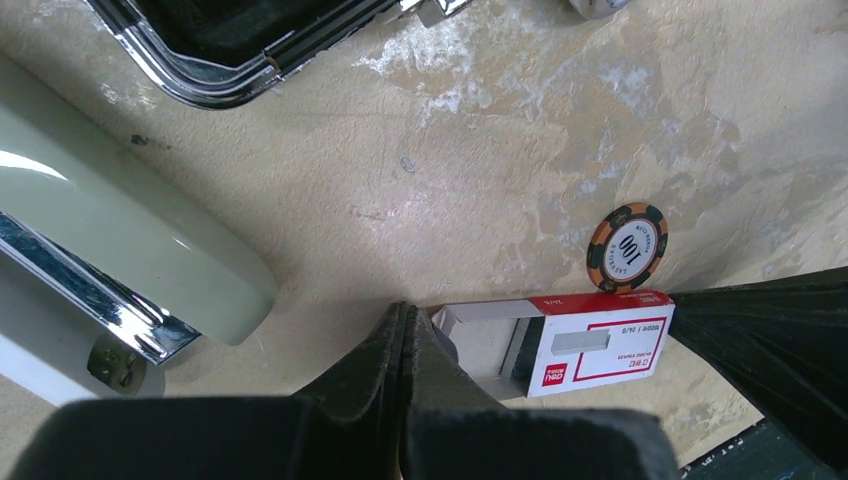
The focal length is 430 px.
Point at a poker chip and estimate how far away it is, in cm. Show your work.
Position in the image: (628, 244)
Endpoints: (605, 291), (648, 205)
Span in the image = √((648 − 605)² + (291 − 205)²) = 96 px
True span ≈ 3.9 cm
Depth = focal length × true span ÷ span in the image = 430 × 3.9 ÷ 96 = 17.5 cm
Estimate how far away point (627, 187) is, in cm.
16.8
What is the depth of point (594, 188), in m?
0.163
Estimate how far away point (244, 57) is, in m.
0.077
